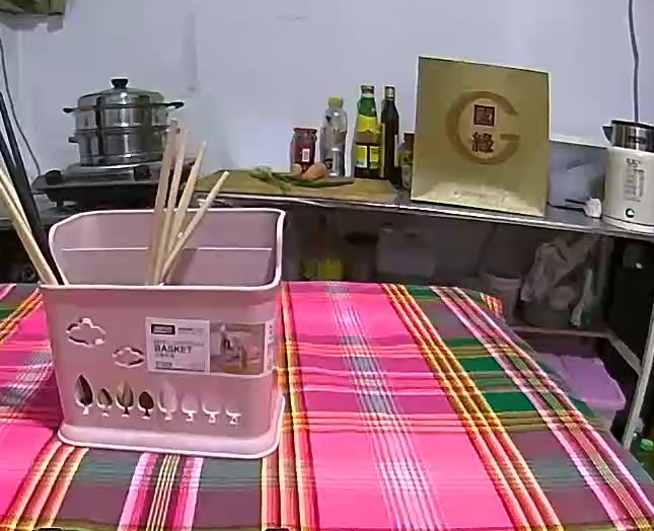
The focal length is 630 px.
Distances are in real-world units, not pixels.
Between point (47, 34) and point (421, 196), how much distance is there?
120.7 cm

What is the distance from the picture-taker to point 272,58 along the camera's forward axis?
1.694 m

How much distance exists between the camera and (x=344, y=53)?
1680 millimetres

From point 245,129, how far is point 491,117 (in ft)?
2.447

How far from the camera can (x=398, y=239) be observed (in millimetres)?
1677

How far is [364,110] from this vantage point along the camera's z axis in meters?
1.677

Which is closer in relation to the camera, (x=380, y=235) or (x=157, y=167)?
(x=157, y=167)

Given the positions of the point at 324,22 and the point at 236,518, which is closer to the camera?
the point at 236,518

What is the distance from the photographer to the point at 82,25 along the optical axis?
1.679 m

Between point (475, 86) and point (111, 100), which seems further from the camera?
point (111, 100)

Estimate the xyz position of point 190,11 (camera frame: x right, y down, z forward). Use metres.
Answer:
(-0.345, -0.742, 1.668)

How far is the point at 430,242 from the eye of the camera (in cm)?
168.2

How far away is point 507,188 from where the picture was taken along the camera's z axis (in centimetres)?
131.1

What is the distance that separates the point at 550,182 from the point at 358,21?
2.158 ft

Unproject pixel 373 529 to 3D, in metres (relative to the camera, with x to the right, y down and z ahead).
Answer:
(0.029, 0.135, 0.308)

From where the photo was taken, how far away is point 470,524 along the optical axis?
12.44 inches

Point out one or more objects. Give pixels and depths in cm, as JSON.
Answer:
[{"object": "metal counter", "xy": [467, 210], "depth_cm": 131.6}, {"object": "white kettle", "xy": [635, 174], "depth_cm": 126.8}, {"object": "steamer pot", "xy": [123, 124], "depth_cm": 144.2}]

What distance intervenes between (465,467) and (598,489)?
91 millimetres
